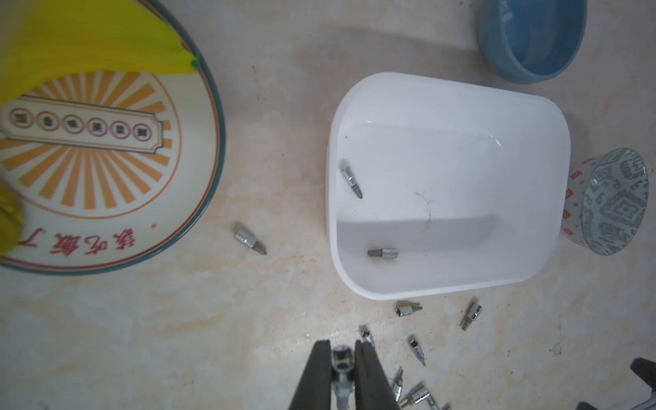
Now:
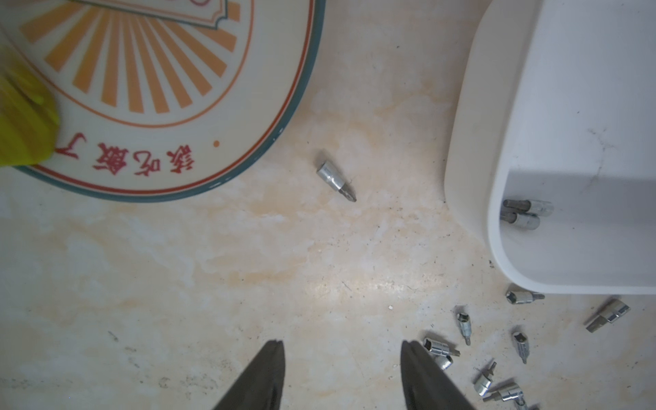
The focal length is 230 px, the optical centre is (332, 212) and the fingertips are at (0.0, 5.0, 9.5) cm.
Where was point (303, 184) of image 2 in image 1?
[225, 246]
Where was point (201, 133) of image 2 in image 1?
[142, 219]
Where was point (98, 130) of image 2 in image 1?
[56, 224]
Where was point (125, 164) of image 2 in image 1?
[77, 247]
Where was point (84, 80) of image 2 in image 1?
[49, 191]
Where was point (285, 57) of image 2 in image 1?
[202, 168]
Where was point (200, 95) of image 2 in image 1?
[142, 194]
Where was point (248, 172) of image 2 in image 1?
[179, 242]
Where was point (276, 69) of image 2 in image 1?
[197, 175]
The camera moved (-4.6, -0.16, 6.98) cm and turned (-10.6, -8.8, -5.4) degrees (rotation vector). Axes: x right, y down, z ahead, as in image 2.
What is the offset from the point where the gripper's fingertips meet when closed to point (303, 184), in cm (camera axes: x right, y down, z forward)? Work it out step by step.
Match in image 1: (225, 246)
Lens distortion: small
Without the rotation = (225, 246) rotated by (10.6, 8.8, 5.4) degrees = (265, 195)
Shift in x = 265 − 303 = -38 px
Pixels from centre = 265 − 332 = -67 px
Depth = (focal length × move right − pixels from centre × move ahead) ÷ shift = (230 × (-4.6) − (-67) × 6.98) ÷ (-38) = (-1058 − (-467.66)) ÷ (-38) = -590.34 ÷ (-38) = 15.5 cm
Right of the camera = (x − centre x) × depth ÷ focal length = (303 − 332) × 15.5 ÷ 230 = -2.0 cm
Down from the camera = (y − centre y) × depth ÷ focal length = (184 − 212) × 15.5 ÷ 230 = -1.9 cm
Offset = (right, down, depth) − fingertips = (-2.0, -1.9, 15.5) − (0.0, 5.0, 9.5) = (-2.0, -6.9, 6.0) cm
Is that point where the fingertips would close? no
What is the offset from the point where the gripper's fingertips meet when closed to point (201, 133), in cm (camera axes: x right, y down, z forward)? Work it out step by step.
Match in image 1: (142, 219)
Lens distortion: small, but non-square pixels can throw off triangulation
Estimated depth ≈ 13.1 cm
Right of the camera ≈ -7.5 cm
Down from the camera ≈ -4.2 cm
Offset = (right, down, depth) − fingertips = (-7.5, -4.2, 13.1) − (0.0, 5.0, 9.5) = (-7.5, -9.2, 3.6) cm
Is that point where the fingertips would close? no
